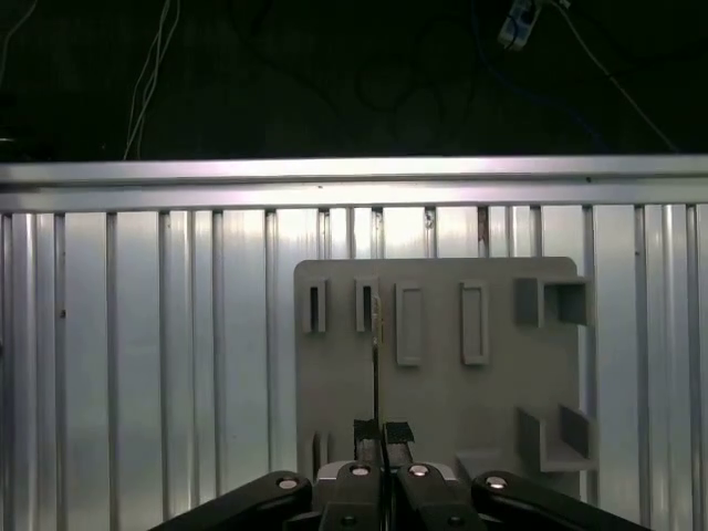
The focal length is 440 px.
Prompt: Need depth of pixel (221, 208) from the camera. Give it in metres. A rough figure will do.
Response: 0.33 metres

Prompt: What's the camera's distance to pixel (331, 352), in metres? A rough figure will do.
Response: 0.32 metres

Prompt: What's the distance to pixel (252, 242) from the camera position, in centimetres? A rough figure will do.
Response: 33 centimetres

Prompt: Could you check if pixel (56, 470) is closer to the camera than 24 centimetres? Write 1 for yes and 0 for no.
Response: 0

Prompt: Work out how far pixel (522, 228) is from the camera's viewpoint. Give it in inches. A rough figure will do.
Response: 13 inches

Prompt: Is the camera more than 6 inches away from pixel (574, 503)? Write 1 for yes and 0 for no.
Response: 0

